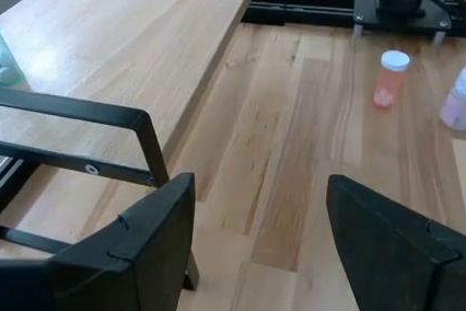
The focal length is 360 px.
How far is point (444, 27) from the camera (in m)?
0.46
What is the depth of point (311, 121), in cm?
38.7
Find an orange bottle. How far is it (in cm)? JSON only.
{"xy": [394, 59], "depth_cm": 35.8}
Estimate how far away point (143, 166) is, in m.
0.17
